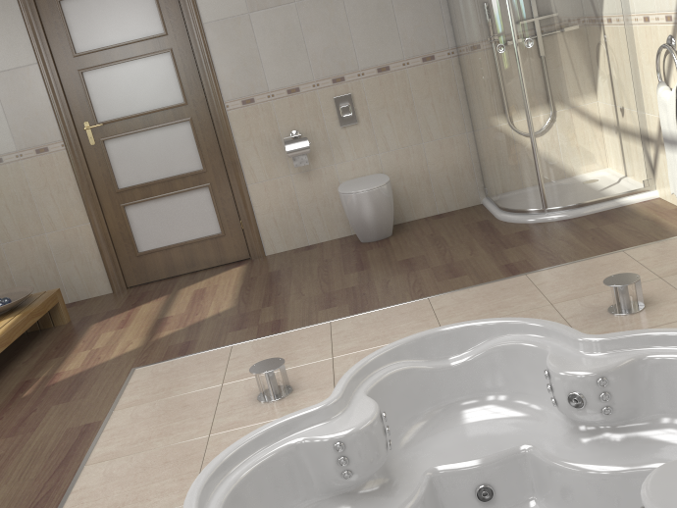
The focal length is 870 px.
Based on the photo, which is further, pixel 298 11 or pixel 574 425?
pixel 298 11

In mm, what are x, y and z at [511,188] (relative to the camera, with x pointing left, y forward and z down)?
(-1055, 5255, -397)

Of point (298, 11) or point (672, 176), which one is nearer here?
point (672, 176)

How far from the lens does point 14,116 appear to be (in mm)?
5710

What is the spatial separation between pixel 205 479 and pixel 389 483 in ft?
2.61

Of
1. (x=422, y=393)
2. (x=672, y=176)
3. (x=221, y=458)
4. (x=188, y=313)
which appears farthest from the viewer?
(x=188, y=313)

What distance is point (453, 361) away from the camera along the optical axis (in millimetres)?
3798

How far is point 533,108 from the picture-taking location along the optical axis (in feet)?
16.3

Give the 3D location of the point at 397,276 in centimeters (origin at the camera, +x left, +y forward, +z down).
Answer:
(-33, 479, 12)

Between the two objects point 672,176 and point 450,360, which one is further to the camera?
point 672,176

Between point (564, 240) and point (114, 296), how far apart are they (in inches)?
119

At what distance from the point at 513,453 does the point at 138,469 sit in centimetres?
146

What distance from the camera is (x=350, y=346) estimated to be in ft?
12.9

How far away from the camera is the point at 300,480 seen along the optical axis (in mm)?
3290

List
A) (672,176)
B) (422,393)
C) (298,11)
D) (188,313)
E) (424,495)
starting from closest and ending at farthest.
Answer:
(424,495) < (422,393) < (672,176) < (188,313) < (298,11)

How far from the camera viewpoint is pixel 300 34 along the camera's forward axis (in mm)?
5630

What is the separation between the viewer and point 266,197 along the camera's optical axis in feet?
19.3

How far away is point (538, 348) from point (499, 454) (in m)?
0.46

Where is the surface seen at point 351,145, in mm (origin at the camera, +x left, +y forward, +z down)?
(-90, 5813, -723)

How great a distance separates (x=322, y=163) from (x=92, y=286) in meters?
1.77

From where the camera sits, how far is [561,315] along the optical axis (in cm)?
367

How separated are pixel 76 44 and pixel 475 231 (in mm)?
2799

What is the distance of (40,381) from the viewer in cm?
452
